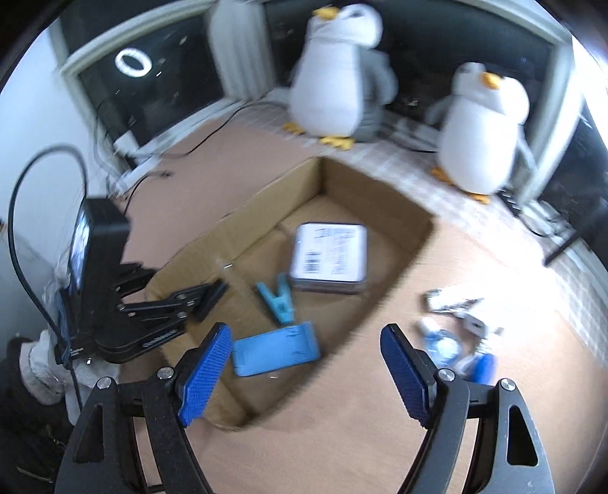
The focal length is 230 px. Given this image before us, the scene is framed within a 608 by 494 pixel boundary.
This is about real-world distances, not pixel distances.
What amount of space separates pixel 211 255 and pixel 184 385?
0.646 ft

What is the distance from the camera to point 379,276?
237 millimetres

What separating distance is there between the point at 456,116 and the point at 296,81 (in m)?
0.283

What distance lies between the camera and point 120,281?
178 mm

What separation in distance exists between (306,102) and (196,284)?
343 millimetres

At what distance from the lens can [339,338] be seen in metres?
0.212

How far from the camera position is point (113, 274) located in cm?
11.5

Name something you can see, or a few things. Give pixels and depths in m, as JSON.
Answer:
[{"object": "white tin", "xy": [329, 257], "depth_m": 0.225}, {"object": "shallow cardboard box", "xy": [374, 193], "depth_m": 0.244}, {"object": "blue plastic stand", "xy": [275, 351], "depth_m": 0.204}, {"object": "teal clothes peg", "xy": [279, 302], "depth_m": 0.225}]

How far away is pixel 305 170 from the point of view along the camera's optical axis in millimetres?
267

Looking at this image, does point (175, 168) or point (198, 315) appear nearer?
point (198, 315)

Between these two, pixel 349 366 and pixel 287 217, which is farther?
pixel 287 217

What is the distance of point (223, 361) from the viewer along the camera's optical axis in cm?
9.9

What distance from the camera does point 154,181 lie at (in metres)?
0.404

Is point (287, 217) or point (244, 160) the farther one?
point (244, 160)

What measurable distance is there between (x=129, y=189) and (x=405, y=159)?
57.6 centimetres

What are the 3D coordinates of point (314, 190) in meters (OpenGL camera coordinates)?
(0.011, 0.096, -0.297)

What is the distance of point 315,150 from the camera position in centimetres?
37.4

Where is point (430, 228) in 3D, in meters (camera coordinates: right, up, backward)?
(0.121, 0.034, -0.203)
